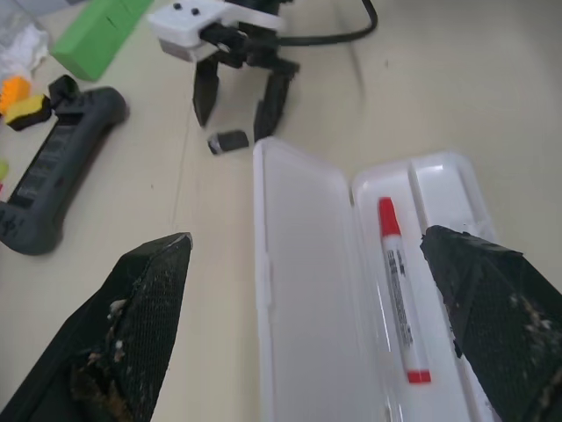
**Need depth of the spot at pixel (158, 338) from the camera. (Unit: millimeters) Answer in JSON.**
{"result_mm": 74}

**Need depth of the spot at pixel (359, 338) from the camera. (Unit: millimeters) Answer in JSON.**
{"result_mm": 229}

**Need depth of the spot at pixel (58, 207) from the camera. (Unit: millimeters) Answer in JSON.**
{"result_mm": 405}

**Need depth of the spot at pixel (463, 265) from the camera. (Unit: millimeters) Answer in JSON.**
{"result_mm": 80}

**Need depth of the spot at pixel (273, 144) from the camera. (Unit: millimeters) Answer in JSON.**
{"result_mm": 231}

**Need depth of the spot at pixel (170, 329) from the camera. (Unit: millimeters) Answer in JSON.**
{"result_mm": 82}

